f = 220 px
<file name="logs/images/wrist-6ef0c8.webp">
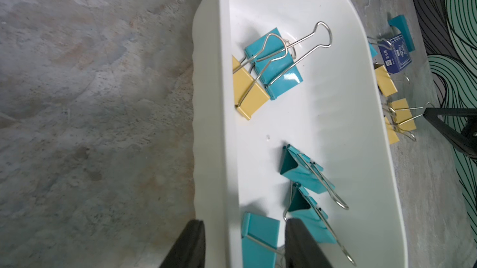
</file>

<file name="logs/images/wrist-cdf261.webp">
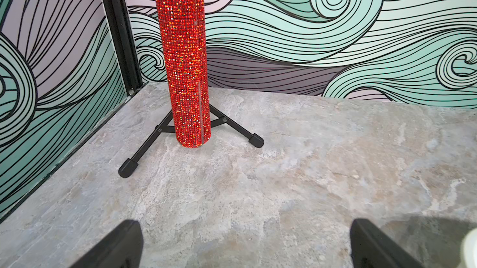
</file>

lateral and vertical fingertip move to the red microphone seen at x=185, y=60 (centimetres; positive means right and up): (-6, +3)
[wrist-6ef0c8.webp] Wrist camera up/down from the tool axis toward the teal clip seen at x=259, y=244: down
